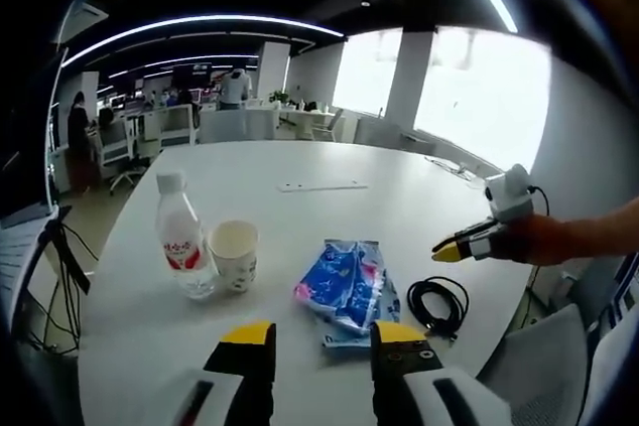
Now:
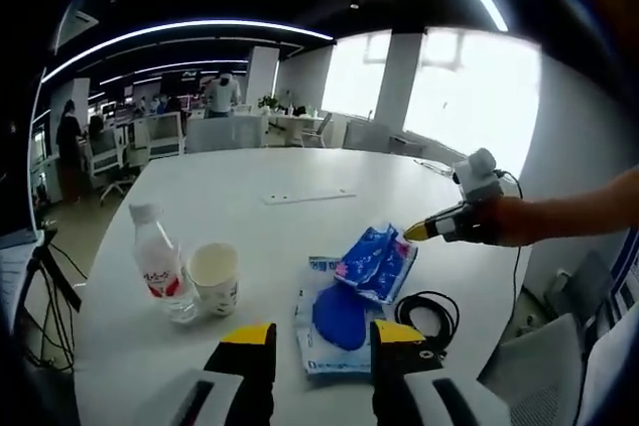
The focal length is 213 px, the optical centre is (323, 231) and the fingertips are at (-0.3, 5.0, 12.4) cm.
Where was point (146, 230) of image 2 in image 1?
[171, 200]
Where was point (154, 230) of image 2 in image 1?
[179, 200]
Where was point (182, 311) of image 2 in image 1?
[199, 287]
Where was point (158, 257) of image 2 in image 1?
[181, 228]
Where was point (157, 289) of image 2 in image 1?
[176, 261]
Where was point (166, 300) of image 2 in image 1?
[184, 274]
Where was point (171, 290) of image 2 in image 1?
[191, 263]
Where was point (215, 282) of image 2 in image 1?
[236, 254]
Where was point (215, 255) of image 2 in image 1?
[237, 228]
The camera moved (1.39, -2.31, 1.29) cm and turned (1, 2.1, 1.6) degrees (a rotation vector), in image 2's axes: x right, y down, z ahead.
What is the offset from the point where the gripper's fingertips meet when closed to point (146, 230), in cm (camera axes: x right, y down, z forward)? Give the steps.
In image 1: (171, 200)
Lens distortion: too large to triangulate
Depth ≈ 15.3 cm
Right of the camera ≈ -17.1 cm
Down from the camera ≈ -0.1 cm
Offset = (right, down, depth) - fingertips = (-17.1, -0.1, 15.3) - (-0.3, 5.0, 12.4) = (-16.8, -5.1, 2.9) cm
Between the fingers? no
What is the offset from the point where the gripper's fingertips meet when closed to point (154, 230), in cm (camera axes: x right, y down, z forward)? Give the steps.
In image 1: (179, 200)
Lens distortion: too large to triangulate
Depth ≈ 15.9 cm
Right of the camera ≈ -16.4 cm
Down from the camera ≈ -0.1 cm
Offset = (right, down, depth) - fingertips = (-16.4, -0.1, 15.9) - (-0.3, 5.0, 12.4) = (-16.1, -5.1, 3.5) cm
Between the fingers? no
